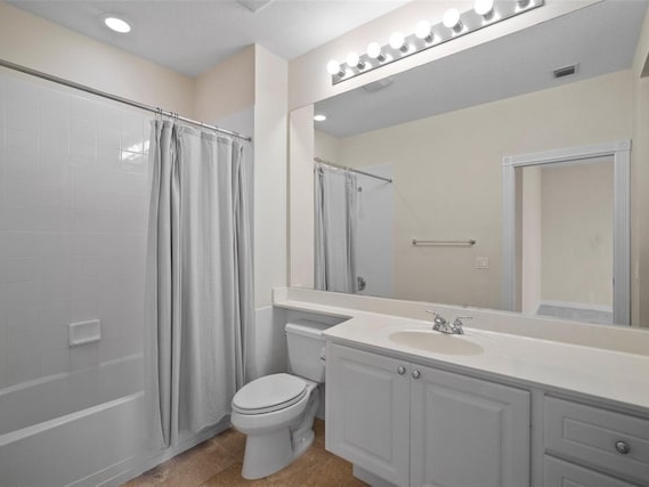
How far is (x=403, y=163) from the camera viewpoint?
1.86 m

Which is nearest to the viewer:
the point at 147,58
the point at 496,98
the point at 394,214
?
the point at 496,98

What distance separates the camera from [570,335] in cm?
131

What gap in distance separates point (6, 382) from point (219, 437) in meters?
1.24

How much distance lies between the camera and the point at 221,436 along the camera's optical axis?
198 centimetres

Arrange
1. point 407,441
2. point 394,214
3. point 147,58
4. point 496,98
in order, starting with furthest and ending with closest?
point 147,58 > point 394,214 > point 496,98 > point 407,441

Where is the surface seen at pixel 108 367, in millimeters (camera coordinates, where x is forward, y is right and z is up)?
(2117, -1491, -861)

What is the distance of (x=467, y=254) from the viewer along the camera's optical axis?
164 cm

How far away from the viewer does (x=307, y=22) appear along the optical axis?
6.25 ft

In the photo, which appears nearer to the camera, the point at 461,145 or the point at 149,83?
the point at 461,145

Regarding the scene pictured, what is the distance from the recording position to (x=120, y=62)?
220cm

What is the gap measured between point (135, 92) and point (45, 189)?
945 millimetres

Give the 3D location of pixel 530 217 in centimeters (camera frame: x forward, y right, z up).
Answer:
(145, 98, 12)

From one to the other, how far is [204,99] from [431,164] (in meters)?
1.94

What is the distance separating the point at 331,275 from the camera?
220 cm

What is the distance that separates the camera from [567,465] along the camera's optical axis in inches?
37.7

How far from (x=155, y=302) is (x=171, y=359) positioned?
1.09ft

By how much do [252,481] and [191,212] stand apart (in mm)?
1487

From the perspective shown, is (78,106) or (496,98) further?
(78,106)

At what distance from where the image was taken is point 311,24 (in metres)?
1.92

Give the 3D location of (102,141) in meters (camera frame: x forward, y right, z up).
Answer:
(2.10, -1.53, 0.70)

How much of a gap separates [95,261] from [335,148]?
5.95ft
